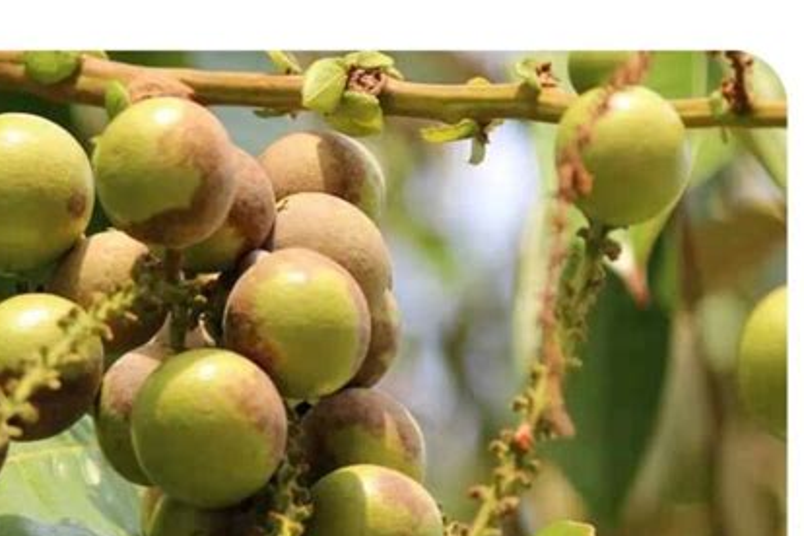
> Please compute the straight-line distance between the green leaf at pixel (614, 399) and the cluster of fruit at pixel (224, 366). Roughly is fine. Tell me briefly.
~0.31 m
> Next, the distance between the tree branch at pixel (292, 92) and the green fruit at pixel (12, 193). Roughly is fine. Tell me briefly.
Approximately 0.07 m.
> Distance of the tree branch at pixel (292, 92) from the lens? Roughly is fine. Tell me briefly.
Close to 0.73 m.
